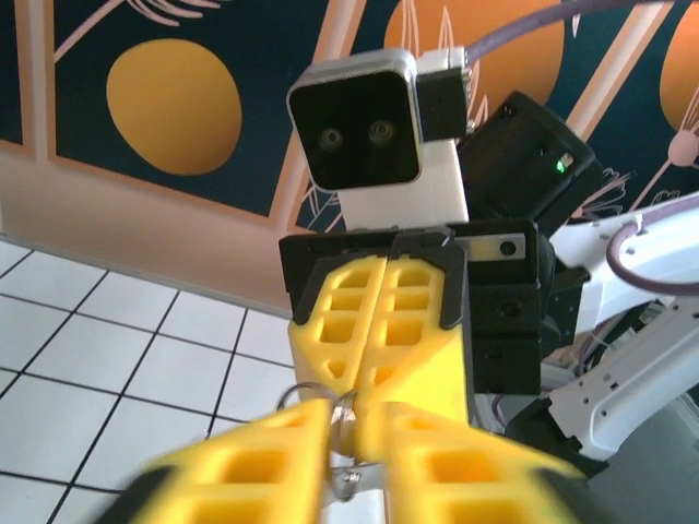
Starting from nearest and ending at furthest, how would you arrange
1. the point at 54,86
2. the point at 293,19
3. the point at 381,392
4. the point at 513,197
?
the point at 381,392 → the point at 513,197 → the point at 293,19 → the point at 54,86

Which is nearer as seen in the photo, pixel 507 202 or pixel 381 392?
pixel 381 392

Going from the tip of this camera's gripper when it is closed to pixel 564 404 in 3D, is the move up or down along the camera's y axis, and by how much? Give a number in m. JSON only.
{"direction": "down", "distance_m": 0.105}

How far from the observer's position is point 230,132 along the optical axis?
593 mm

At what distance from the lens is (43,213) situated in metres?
0.65

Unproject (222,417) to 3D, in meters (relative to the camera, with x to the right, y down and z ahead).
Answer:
(-0.139, 0.170, 0.479)

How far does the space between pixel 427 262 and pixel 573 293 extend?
0.531ft

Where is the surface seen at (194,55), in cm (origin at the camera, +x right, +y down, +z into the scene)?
(-19.2, -26.4, 54.1)

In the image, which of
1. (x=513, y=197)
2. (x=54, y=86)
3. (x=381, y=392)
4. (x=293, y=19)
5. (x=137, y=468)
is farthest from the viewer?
(x=54, y=86)

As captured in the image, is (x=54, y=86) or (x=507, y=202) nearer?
(x=507, y=202)

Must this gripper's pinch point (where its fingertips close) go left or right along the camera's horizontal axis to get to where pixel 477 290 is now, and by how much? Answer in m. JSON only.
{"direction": "right", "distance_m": 0.049}

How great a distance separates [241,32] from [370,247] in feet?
1.56

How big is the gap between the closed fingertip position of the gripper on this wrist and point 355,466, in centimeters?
1.4

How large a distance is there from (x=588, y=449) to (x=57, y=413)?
512 mm

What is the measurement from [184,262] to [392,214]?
1.938 ft

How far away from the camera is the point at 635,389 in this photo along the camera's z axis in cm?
38.5

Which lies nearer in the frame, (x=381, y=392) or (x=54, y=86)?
(x=381, y=392)

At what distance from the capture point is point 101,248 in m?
0.68

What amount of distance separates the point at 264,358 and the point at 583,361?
0.57 meters

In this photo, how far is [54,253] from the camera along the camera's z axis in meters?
0.60

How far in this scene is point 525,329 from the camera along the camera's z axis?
165 mm

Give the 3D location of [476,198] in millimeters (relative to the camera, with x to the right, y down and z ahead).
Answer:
(67, -34, 224)

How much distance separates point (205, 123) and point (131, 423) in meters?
0.38

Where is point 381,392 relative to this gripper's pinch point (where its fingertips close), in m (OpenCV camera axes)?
(0.007, -0.004, 0.008)

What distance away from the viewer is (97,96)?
56.5 centimetres

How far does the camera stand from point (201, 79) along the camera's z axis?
55.6cm

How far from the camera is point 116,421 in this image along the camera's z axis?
1.423ft
